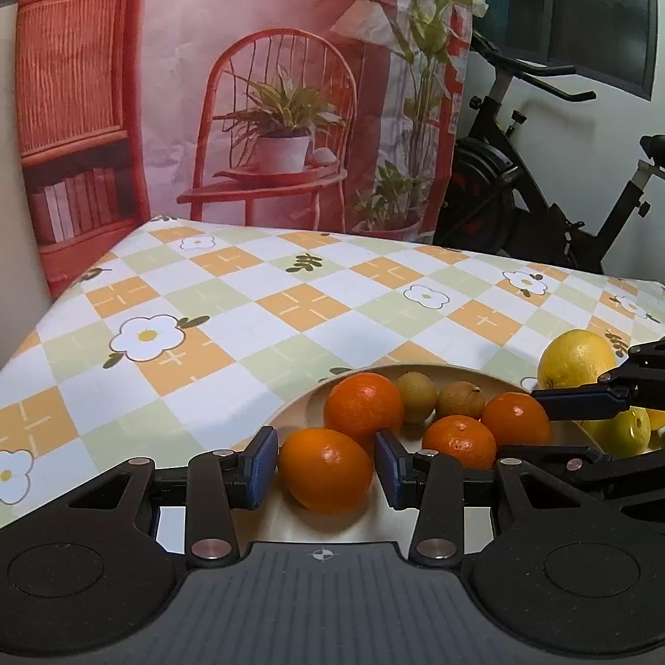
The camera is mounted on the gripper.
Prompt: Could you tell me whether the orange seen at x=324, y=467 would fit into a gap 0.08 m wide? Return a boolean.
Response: true

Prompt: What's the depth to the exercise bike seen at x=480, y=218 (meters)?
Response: 1.264

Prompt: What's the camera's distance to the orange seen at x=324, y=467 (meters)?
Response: 0.138

